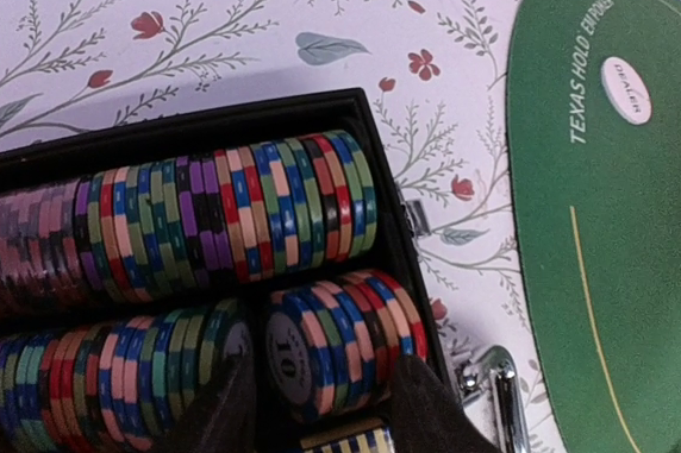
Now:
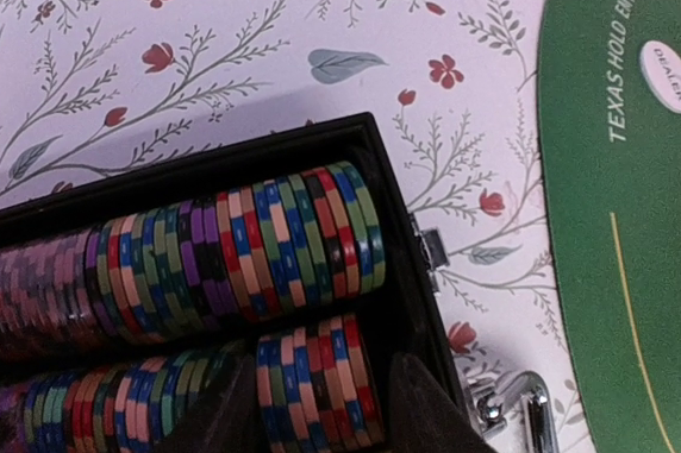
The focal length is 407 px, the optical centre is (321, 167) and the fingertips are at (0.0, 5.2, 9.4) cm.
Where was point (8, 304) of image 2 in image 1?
out of view
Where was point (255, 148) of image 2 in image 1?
[253, 110]
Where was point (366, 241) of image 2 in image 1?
[361, 201]
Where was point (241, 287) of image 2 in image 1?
[238, 239]
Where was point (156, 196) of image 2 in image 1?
[149, 152]
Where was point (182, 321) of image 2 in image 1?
[173, 275]
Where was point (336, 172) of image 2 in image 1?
[332, 137]
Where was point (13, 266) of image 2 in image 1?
out of view
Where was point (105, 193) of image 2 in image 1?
[96, 144]
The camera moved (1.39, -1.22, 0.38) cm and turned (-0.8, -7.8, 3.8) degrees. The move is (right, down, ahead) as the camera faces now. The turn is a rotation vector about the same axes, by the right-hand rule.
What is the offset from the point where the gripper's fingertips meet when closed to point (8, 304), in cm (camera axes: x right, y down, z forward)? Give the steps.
In image 1: out of view, so can't triangulate
Depth ≈ 8.8 cm
Right of the camera ≈ -8.9 cm
Down from the camera ≈ 3.9 cm
From the fingertips = (right, down, depth) - fingertips = (-8.9, 3.9, 8.8) - (0.0, 5.2, 9.4) = (-8.9, -1.3, -0.6) cm
Between the fingers? no
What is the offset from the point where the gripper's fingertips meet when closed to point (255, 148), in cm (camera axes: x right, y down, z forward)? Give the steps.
In image 1: (253, 110)
Lens distortion: small
Without the rotation = (253, 110) rotated by (0.8, 7.8, -3.8) degrees = (305, 108)
Shift in x = 305 - 255 = 50 px
Pixels from centre = 305 - 321 = -16 px
Depth = (focal length × move right - pixels from centre × move ahead) / shift = (407 × 1.39 - (-16) × 0.38) / 50 = (565.73 - (-6.08)) / 50 = 571.81 / 50 = 11.4 cm
Right of the camera = (x - centre x) × depth / focal length = (255 - 321) × 11.4 / 407 = -1.8 cm
Down from the camera = (y - centre y) × depth / focal length = (148 - 167) × 11.4 / 407 = -0.5 cm
From the fingertips = (right, down, depth) - fingertips = (-1.8, -0.5, 11.4) - (0.0, 5.2, 9.4) = (-1.8, -5.7, 2.0) cm
Between the fingers? no
